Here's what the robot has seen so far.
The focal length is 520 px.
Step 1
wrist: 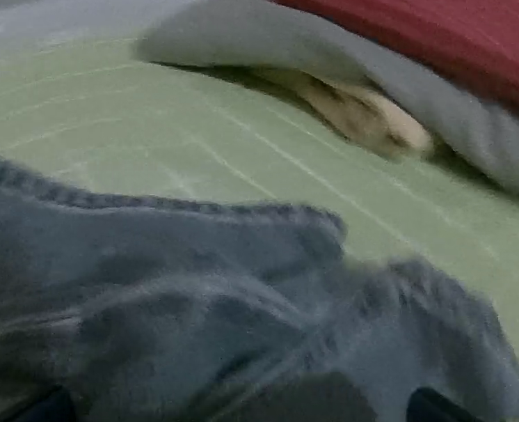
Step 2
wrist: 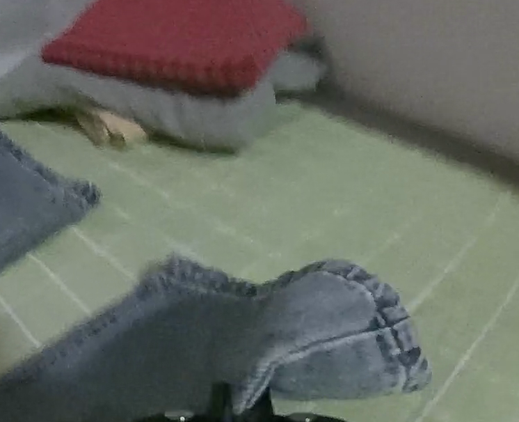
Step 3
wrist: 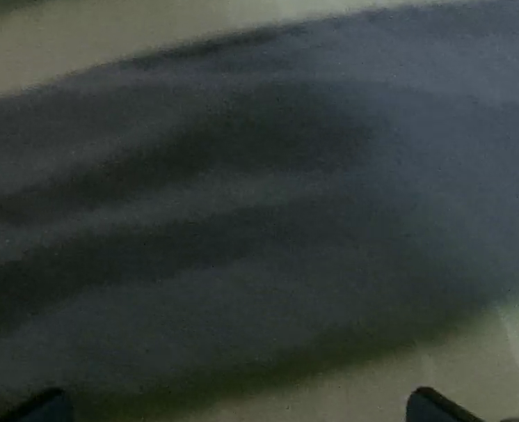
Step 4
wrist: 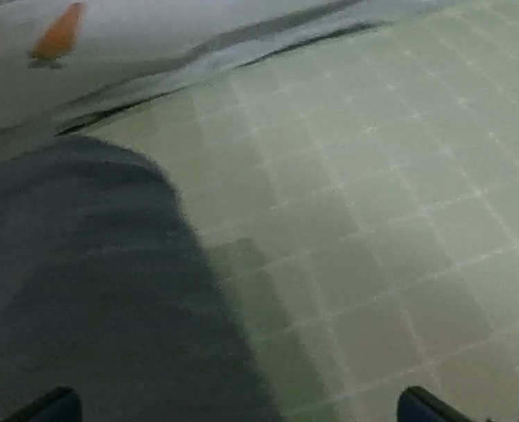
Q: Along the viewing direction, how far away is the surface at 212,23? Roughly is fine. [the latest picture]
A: It's roughly 47 cm from the lens.
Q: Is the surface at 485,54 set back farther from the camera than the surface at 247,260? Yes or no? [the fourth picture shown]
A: Yes.
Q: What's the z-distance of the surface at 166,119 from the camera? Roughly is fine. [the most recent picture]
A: About 46 cm.
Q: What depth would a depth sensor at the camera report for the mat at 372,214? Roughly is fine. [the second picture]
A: Roughly 38 cm from the viewpoint.
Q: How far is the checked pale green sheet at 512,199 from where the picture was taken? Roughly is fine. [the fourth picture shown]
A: About 29 cm.
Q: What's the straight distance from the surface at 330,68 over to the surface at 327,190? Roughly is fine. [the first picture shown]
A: It comes to 9 cm.
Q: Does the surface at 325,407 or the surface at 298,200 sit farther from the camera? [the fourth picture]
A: I think the surface at 298,200.
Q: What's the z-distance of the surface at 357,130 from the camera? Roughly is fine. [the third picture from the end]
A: I'd say 50 cm.
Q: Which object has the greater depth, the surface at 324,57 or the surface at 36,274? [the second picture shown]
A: My answer is the surface at 324,57.
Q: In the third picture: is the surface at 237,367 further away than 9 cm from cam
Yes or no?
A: Yes.
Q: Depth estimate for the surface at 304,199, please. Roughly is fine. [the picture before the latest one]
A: Its depth is about 22 cm.
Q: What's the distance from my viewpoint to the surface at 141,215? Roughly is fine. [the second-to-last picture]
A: The camera is 22 cm from the surface at 141,215.
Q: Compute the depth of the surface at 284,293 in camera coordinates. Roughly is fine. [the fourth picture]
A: Estimated at 29 cm.
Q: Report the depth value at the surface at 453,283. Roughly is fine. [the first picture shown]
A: About 18 cm.
